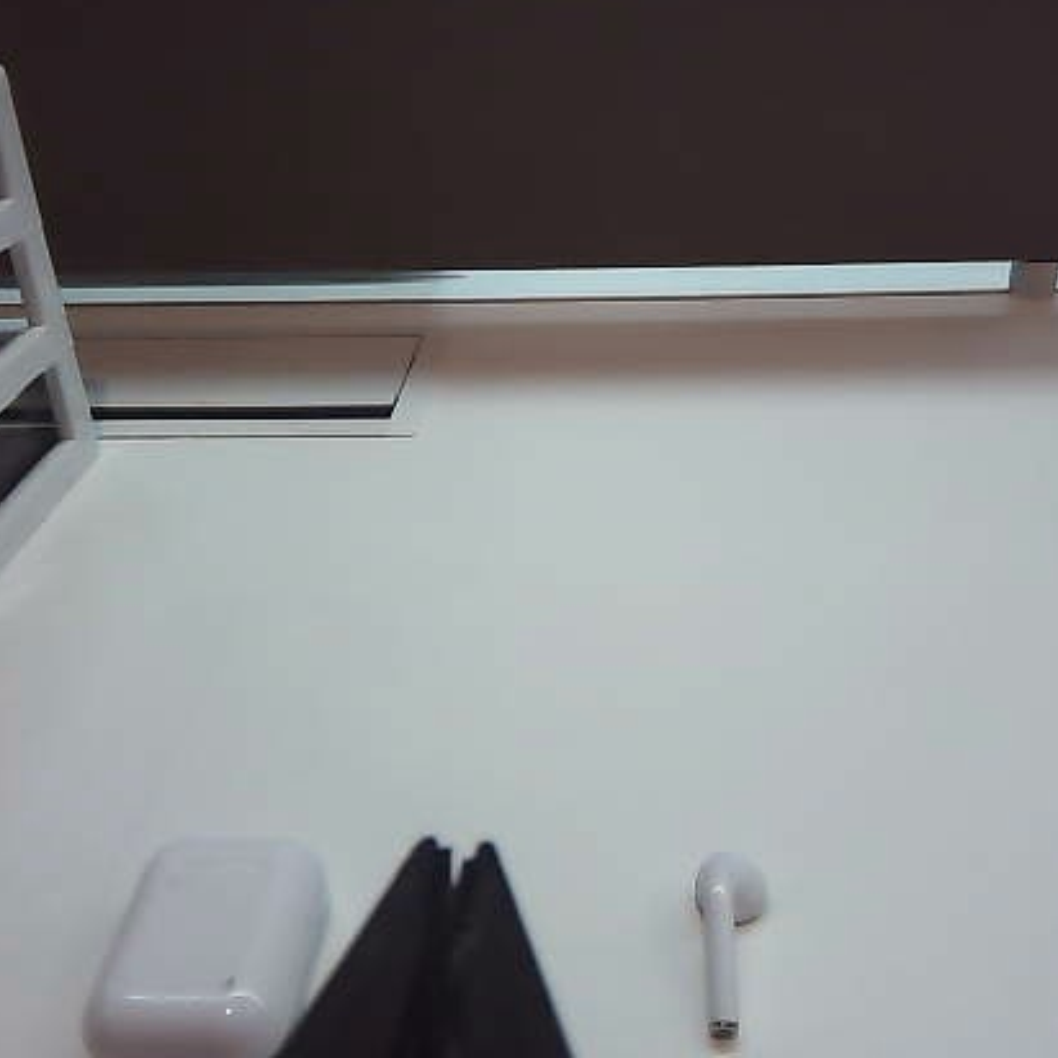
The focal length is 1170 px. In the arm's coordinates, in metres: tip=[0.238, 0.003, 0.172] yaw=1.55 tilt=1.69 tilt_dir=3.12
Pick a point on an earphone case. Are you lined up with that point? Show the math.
Earphone case: pixel (204, 948)
Going straight down, the gripper lands: below the picture
Gap right in the picture ≈ -0.073 m
Gap up in the picture ≈ 0.110 m
Picture right, in the arm's axes = (cos(yaw), sin(yaw)) = (cos(1.55), sin(1.55)) = (0.021, 1.000)
Picture up, in the arm's axes = (-sin(yaw), cos(yaw)) = (-1.000, 0.021)
Move = gap right × picture right + gap up × picture up = -0.073 × (0.021, 1.000) + 0.110 × (-1.000, 0.021) = (-0.112, -0.071) m
Target = tip + move = (0.238, 0.003) + (-0.112, -0.071) = (0.126, -0.068) m
Distance to move = √((-0.112)² + (-0.071)²) = 0.133 m
Lined up (within 0.02 m)? 0.133 ≥ 0.02, so no
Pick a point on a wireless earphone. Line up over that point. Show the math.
Wireless earphone: pixel (724, 930)
Going straight down, the gripper lands: below the picture
Gap right in the picture ≈ 0.039 m
Gap up in the picture ≈ 0.127 m
Picture right, in the arm's axes = (cos(yaw), sin(yaw)) = (cos(1.55), sin(1.55)) = (0.021, 1.000)
Picture up, in the arm's axes = (-sin(yaw), cos(yaw)) = (-1.000, 0.021)
Move = gap right × picture right + gap up × picture up = 0.039 × (0.021, 1.000) + 0.127 × (-1.000, 0.021) = (-0.126, 0.042) m
Target = tip + move = (0.238, 0.003) + (-0.126, 0.042) = (0.112, 0.045) m
Distance to move = √((-0.126)² + 0.042²) = 0.133 m
Lined up already (within 0.02 m)? 0.133 ≥ 0.02, so no
